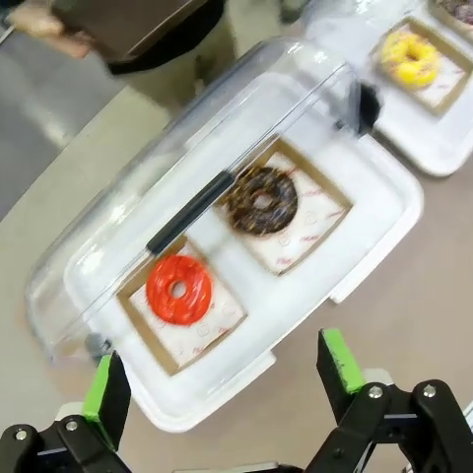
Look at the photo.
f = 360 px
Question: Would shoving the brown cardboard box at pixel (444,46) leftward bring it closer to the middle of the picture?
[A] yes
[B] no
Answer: [A] yes

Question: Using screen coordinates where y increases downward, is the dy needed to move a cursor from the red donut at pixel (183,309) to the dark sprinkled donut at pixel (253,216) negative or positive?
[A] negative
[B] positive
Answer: [A] negative

